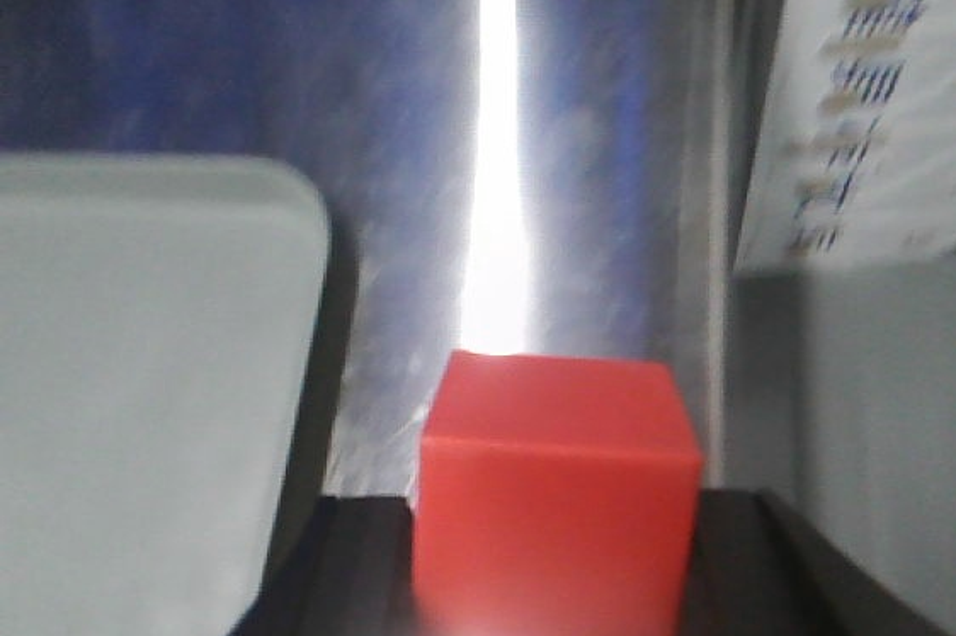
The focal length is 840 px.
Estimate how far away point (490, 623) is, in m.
0.101
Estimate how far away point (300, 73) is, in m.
0.313
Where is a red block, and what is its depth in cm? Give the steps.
Position in the image: (562, 463)
Edges: (418, 507), (690, 531)
Apparent span = sqrt((690 - 418)^2 + (531 - 507)^2) = 273 px
Physical span: about 3.2 cm
Distance from the camera = focal length * physical span / apparent span = 840 * 3.2 / 273 = 9.8 cm
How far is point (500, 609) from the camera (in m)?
0.101
